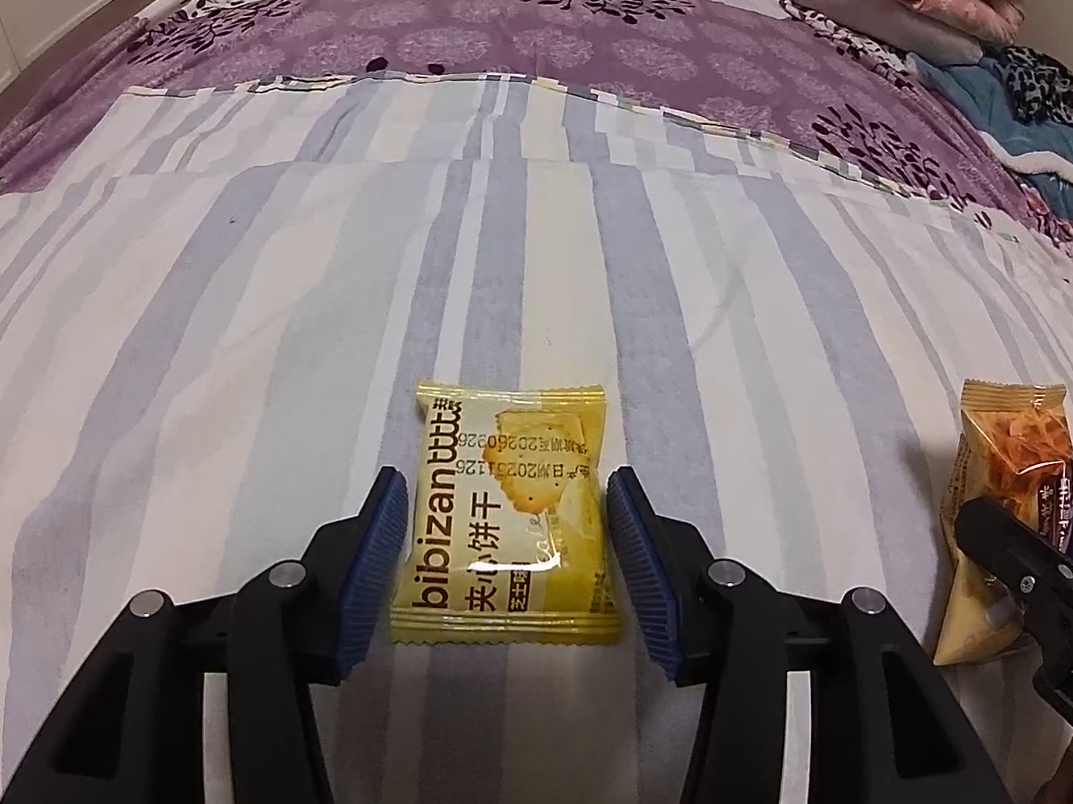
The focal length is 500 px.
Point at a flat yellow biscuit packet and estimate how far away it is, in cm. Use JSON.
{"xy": [509, 511], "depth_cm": 10.9}
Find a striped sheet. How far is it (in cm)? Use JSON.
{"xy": [185, 352], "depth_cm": 15.3}
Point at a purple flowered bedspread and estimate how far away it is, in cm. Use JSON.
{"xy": [549, 28], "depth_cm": 46.7}
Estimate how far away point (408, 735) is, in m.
0.09
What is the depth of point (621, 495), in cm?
10.4
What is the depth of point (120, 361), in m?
0.15
